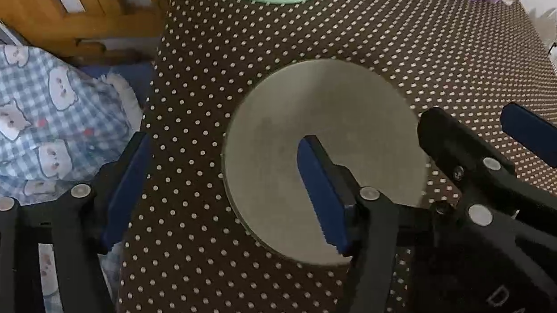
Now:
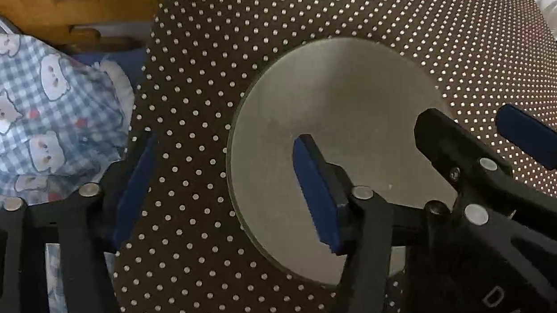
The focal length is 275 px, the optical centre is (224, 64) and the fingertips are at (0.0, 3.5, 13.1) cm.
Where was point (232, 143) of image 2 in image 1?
[227, 148]
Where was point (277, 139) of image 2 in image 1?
[271, 144]
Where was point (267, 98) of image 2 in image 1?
[256, 110]
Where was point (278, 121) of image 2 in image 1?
[271, 129]
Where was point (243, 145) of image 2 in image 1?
[237, 150]
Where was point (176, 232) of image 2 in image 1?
[179, 225]
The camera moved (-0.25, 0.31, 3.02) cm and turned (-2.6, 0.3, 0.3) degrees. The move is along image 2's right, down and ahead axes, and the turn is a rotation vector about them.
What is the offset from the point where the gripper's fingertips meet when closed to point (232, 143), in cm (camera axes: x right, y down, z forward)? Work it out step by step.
Same point in image 1: (227, 148)
Lens distortion: small
Corrected for the turn = (227, 148) rotated by (2.6, -0.3, -0.3) degrees = (226, 135)
Disparity in y = 135 − 143 = -8 px, too small to triangulate
Depth ≈ 11.3 cm
Right of the camera = (x − centre x) × depth ÷ focal length = (232 − 224) × 11.3 ÷ 275 = 0.3 cm
Down from the camera = (y − centre y) × depth ÷ focal length = (143 − 64) × 11.3 ÷ 275 = 3.2 cm
Offset = (right, down, depth) − fingertips = (0.3, 3.2, 11.3) − (0.0, 3.5, 13.1) = (0.3, -0.3, -1.8) cm
If I closed now, would that point be between the fingertips? yes
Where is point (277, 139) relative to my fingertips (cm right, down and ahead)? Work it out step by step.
Same point in image 1: (271, 144)
Lens distortion: small
Corrected for the turn = (271, 144) rotated by (2.6, -0.3, -0.3) degrees = (269, 130)
Disparity in y = 130 − 139 = -9 px, too small to triangulate
Depth ≈ 12.8 cm
Right of the camera ≈ 2.6 cm
Down from the camera ≈ 3.6 cm
Offset = (right, down, depth) − fingertips = (2.6, 3.6, 12.8) − (0.0, 3.5, 13.1) = (2.6, 0.1, -0.3) cm
If I closed now, would that point be between the fingertips? maybe
